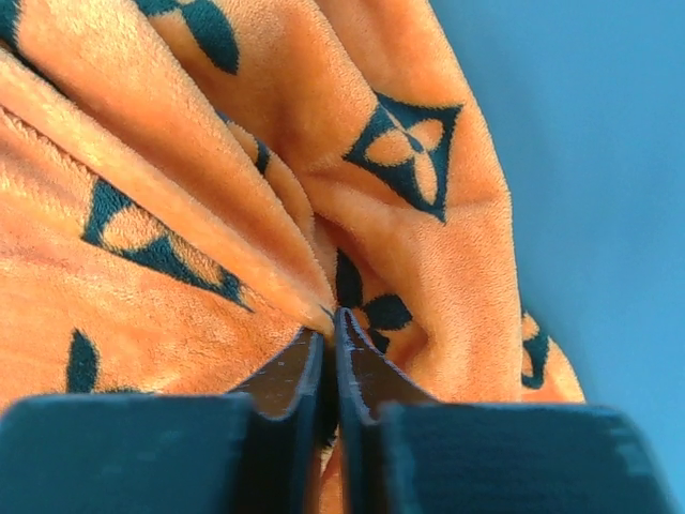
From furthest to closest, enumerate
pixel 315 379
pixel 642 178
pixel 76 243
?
pixel 642 178, pixel 76 243, pixel 315 379

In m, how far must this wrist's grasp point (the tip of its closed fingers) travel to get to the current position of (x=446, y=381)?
0.05

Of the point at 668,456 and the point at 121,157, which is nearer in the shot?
the point at 121,157

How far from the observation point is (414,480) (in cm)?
2.9

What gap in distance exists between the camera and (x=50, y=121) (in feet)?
0.37

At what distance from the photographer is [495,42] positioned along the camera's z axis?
0.18 meters

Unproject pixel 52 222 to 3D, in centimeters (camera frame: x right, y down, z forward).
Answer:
(-8.7, -1.1, 12.2)

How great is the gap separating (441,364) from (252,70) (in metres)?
0.12

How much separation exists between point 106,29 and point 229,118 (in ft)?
0.14

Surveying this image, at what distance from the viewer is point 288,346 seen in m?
0.10

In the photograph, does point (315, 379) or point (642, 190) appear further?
point (642, 190)

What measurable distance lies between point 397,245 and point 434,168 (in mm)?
30

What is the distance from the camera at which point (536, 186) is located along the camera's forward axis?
0.19 meters

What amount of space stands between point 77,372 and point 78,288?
0.03 meters

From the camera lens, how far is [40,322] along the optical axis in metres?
0.14

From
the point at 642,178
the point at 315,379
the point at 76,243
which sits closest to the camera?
the point at 315,379

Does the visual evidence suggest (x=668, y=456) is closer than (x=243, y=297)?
No

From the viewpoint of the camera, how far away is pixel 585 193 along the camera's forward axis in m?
0.19

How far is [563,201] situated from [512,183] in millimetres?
26

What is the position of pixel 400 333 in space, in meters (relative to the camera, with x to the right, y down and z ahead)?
(0.021, 0.028, 0.159)

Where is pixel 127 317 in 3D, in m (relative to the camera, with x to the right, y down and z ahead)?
(-0.072, 0.019, 0.135)

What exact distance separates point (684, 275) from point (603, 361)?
5.4cm

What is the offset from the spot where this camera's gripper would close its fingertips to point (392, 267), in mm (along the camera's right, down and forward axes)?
(21, -17, 3)

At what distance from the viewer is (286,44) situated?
0.13 m

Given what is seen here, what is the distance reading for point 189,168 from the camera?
12.4 centimetres

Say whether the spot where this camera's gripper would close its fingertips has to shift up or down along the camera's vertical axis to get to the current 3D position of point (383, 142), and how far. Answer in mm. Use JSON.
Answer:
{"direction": "up", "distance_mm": 60}

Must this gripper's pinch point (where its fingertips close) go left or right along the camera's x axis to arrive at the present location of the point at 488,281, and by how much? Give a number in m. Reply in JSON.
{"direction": "right", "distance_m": 0.056}
